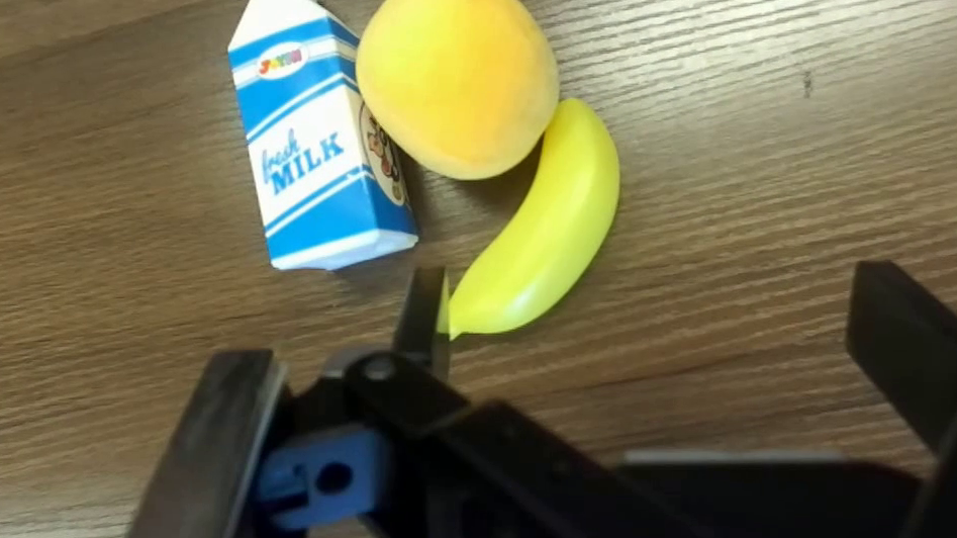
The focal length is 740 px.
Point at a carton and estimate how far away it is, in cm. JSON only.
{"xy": [317, 146], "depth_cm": 24.0}
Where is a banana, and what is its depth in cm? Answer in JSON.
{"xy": [560, 223], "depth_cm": 24.6}
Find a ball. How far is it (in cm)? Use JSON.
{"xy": [458, 71], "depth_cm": 21.8}
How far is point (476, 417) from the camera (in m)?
0.10
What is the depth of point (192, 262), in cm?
29.1
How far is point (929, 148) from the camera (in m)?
0.25
